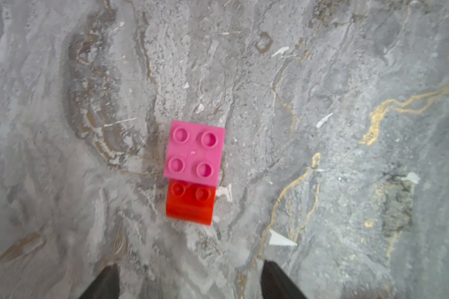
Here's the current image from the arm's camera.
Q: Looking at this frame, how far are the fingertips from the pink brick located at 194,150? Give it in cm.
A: The pink brick located at 194,150 is 5.7 cm away.
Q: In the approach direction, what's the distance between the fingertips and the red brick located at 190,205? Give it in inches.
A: The red brick located at 190,205: 1.9 in.
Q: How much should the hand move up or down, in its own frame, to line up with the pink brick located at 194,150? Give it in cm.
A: It's 2.7 cm up in the gripper's frame.
